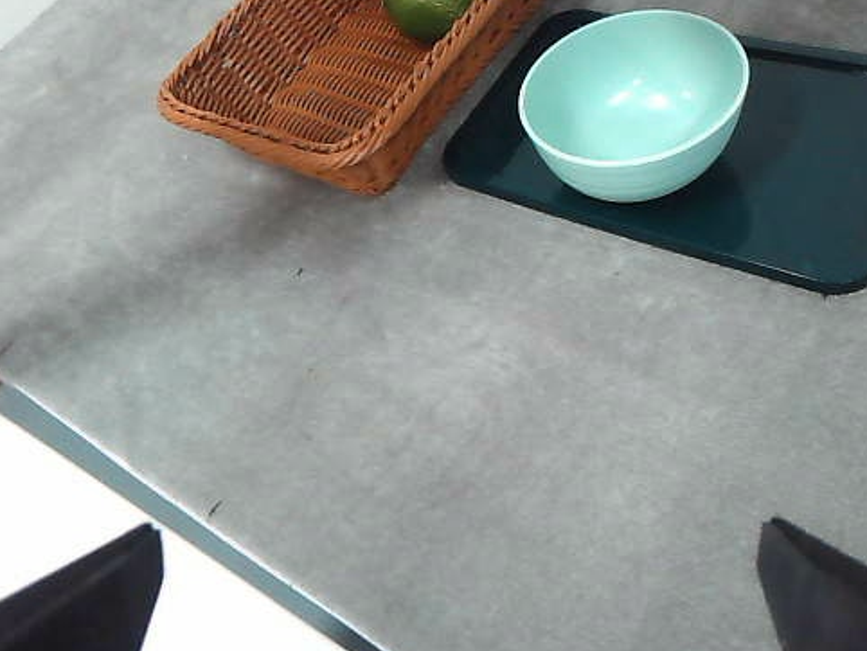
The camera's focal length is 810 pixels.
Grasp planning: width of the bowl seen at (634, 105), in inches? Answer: The bowl seen at (634, 105): about 5 in.
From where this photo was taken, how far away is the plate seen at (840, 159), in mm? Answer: Maybe 438 mm.
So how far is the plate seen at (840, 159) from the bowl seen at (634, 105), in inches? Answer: Roughly 5 in in a straight line.
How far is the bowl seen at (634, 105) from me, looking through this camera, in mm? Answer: About 483 mm from the camera.
